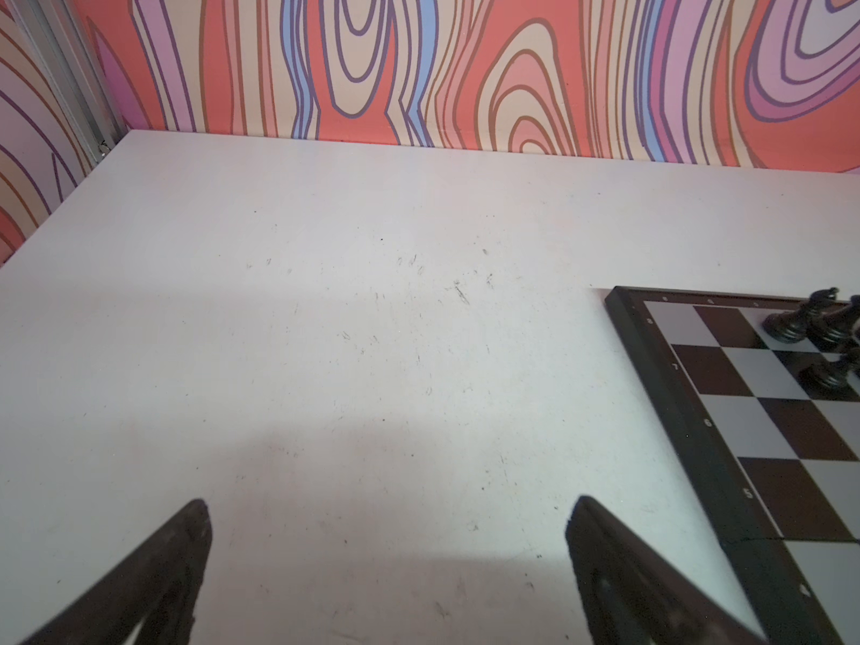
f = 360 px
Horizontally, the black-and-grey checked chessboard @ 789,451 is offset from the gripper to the right.
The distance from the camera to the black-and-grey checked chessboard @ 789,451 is 176 mm.
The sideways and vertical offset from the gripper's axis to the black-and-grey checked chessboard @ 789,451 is 200 mm to the right and 47 mm down.
